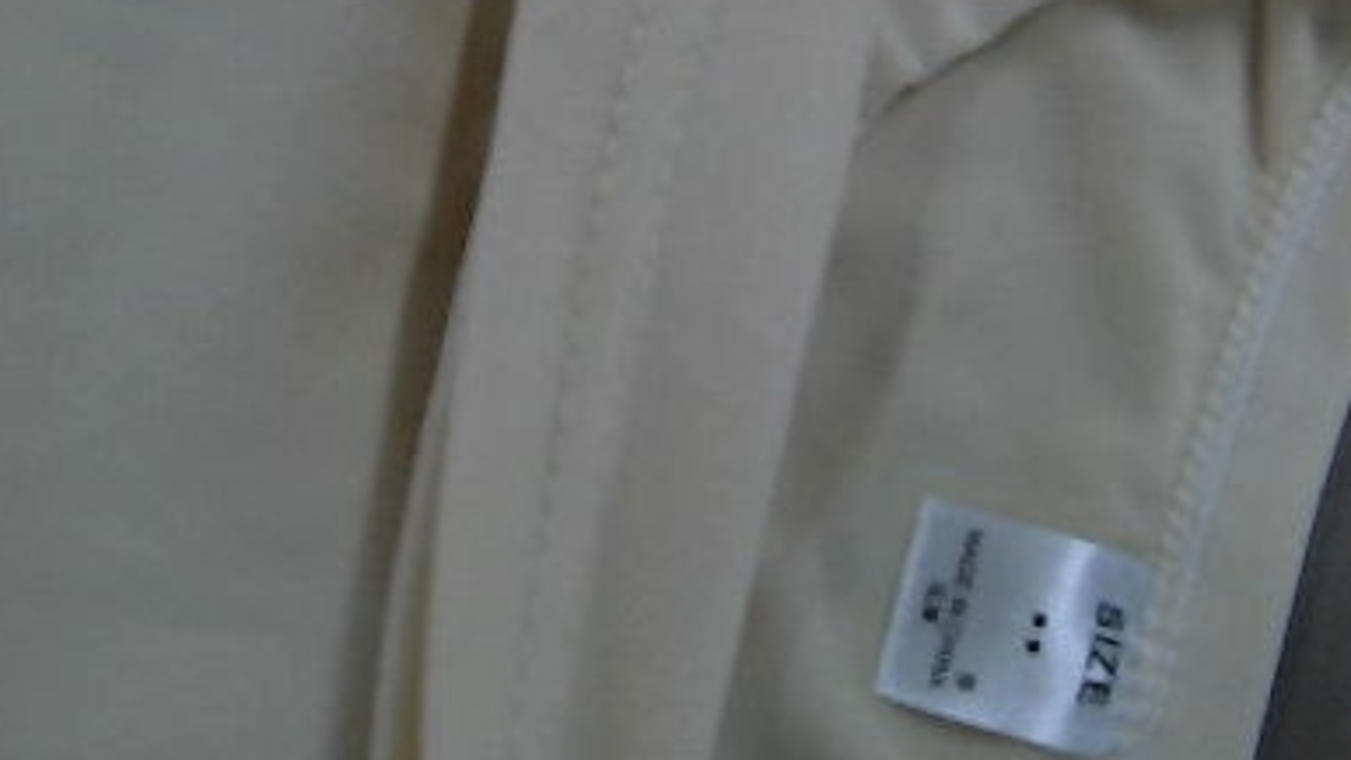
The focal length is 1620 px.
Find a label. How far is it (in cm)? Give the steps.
Location: (1016, 618)
Opposite edges: (896, 598), (1129, 661)
Apparent size = √((1129 - 896)² + (661 - 598)²) = 241 px
Real size ≈ 2.5 cm
Distance from the camera = focal length · real size / apparent size = 1620 · 2.5 / 241 = 16.8 cm
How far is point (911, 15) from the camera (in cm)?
17.1
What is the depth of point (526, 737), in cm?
14.5
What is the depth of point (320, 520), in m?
0.148
